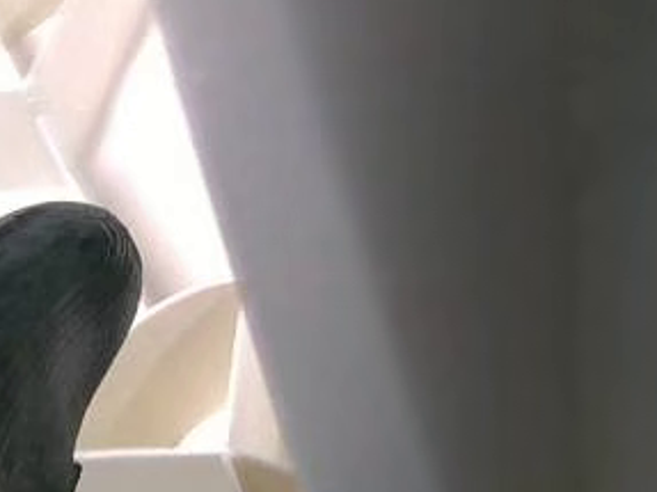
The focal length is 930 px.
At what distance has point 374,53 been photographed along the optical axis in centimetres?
6.3

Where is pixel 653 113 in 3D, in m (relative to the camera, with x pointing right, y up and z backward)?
(0.020, 0.008, -0.055)

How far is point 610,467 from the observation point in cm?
6.3

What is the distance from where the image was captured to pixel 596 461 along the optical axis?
2.47 inches

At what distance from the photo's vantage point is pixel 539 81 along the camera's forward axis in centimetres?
6.1

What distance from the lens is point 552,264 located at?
0.061 meters

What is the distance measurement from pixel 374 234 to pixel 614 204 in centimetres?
1.7

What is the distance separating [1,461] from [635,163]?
4.7 cm

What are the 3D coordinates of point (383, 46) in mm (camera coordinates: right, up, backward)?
(4, 13, -62)

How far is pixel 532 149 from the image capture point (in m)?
0.062

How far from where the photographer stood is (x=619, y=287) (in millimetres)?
58

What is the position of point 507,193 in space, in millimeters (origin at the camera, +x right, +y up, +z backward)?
(12, 4, -63)

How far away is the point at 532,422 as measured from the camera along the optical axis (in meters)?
0.063

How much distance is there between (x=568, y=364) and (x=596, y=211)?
0.010 m

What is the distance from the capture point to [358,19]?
6.4 centimetres
